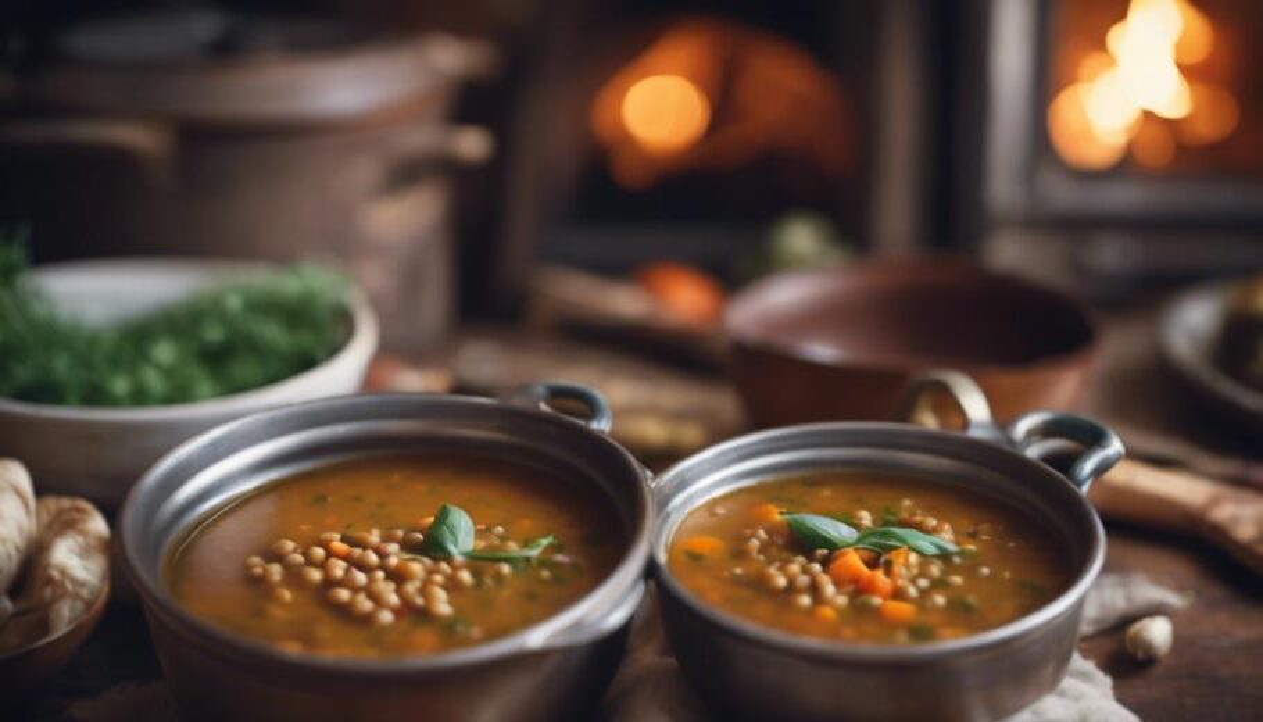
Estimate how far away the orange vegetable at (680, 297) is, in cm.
140.6
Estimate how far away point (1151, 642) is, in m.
0.95
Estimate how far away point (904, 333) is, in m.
1.21
